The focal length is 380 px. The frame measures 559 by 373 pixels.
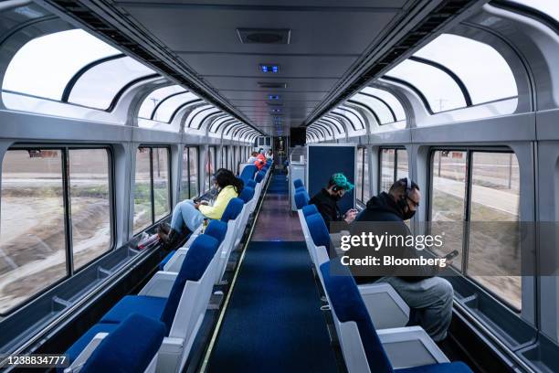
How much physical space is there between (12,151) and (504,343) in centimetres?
433

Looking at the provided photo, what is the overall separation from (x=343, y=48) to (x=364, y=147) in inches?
230

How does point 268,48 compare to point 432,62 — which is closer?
point 268,48

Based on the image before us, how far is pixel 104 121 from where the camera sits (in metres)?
4.75

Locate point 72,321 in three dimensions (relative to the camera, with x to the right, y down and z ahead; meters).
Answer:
(-1.96, 1.28, 3.58)

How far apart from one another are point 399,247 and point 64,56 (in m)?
3.55

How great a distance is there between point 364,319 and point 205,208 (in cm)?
392

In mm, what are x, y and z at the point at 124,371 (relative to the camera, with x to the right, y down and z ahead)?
(-434, 518, 1058)

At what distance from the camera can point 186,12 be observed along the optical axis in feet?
7.55

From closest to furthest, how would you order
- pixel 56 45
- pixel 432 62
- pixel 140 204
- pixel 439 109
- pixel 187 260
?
pixel 187 260
pixel 56 45
pixel 432 62
pixel 439 109
pixel 140 204

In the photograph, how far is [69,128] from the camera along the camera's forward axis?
3686 millimetres

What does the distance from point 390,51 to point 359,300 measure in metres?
2.21

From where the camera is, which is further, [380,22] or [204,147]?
[204,147]

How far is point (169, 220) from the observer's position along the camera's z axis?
7.79 meters

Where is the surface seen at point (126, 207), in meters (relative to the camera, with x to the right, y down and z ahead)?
(-2.19, 0.29, 5.41)

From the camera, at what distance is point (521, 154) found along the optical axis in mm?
2861

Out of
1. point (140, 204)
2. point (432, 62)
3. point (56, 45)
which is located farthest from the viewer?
point (140, 204)

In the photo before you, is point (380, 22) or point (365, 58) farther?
point (365, 58)

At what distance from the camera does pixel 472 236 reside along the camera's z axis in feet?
13.9

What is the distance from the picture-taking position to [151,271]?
19.8ft

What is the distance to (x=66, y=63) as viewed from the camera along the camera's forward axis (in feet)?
12.3

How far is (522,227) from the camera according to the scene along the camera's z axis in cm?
292

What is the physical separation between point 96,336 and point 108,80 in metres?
3.39
